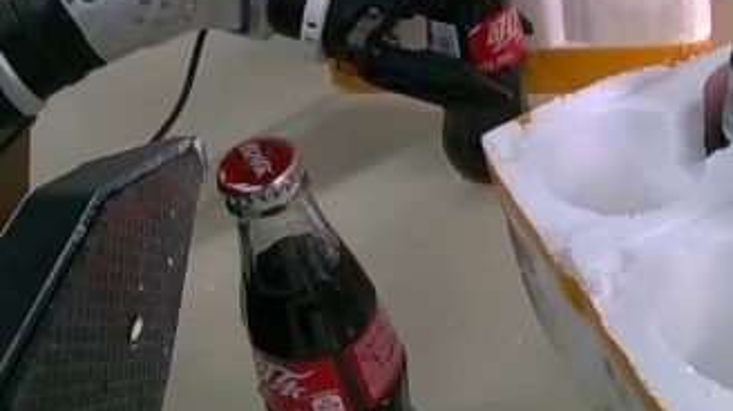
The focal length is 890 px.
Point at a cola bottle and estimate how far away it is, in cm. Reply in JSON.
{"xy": [331, 367], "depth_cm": 29.9}
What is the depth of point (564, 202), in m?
0.35
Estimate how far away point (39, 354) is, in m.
0.06
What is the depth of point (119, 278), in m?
0.07
